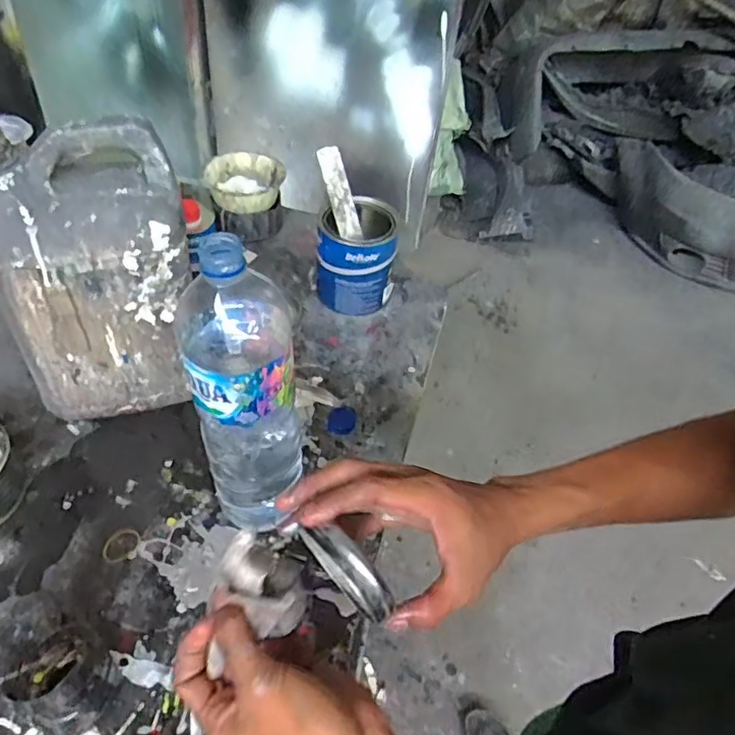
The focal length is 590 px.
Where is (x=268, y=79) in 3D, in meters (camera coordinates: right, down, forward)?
(-0.296, -0.863, 1.737)

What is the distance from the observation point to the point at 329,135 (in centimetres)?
184.2

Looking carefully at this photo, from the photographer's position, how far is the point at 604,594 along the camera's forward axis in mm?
1527

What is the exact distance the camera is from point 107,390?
625 millimetres

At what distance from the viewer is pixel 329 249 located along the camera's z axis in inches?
29.59

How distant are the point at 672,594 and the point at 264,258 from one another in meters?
1.37

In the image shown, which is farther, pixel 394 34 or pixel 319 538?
pixel 394 34

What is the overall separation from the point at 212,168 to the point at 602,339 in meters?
1.97

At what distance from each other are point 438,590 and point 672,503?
0.20m

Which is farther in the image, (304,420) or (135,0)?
(135,0)

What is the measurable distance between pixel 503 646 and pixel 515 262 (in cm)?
161.9

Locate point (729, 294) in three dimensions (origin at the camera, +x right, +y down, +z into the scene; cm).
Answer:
(151.7, -30.9, 248.0)

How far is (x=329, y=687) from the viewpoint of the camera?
12.85 inches

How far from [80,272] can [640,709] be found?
0.54 m

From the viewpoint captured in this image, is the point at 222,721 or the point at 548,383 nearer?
the point at 222,721

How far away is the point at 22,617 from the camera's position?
52.2cm

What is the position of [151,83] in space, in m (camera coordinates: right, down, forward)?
(-0.778, -1.024, 2.086)

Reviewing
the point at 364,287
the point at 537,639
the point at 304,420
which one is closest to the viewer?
the point at 304,420

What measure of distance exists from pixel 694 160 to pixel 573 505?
2.62 metres

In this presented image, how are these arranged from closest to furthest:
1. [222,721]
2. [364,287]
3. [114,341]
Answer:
[222,721] → [114,341] → [364,287]

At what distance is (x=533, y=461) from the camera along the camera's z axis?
2183 millimetres

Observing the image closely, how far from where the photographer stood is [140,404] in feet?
2.17

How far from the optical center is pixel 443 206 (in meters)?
2.68
